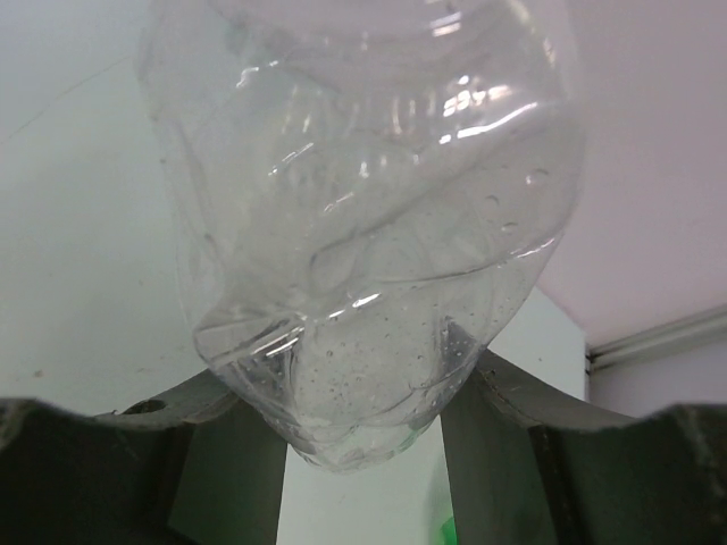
camera-to-surface at (244, 492) distance = 8.4 centimetres
depth of the surface at (464, 374) = 10.1 centimetres
3D dist the surface at (178, 283) to the surface at (132, 343) = 5.8 centimetres
direct distance the surface at (244, 492)–the surface at (74, 109) = 38.8 centimetres
range the surface at (464, 374) to the surface at (637, 237) = 57.5 centimetres
estimated depth of the surface at (132, 343) = 30.4 centimetres
the surface at (74, 109) distance to camera = 35.5 centimetres
